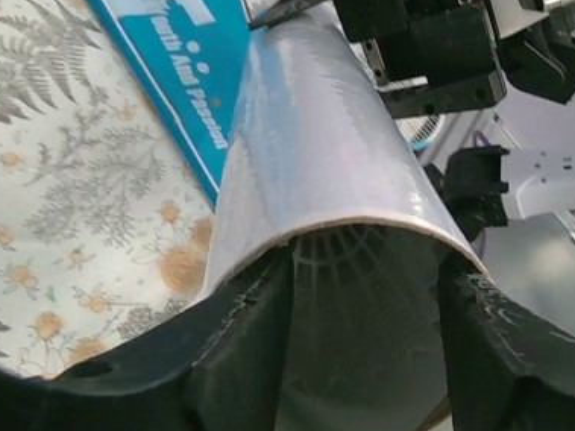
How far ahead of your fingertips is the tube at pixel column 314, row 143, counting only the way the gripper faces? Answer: about 2.8 centimeters
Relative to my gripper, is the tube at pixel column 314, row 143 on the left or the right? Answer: left
